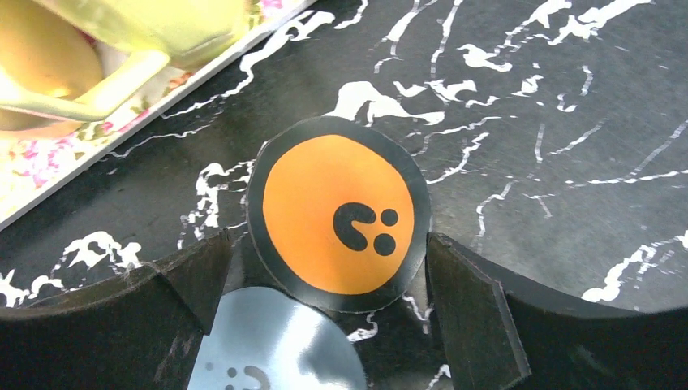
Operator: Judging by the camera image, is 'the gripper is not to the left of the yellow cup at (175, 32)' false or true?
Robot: true
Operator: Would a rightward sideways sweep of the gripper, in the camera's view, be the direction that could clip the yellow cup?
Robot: no
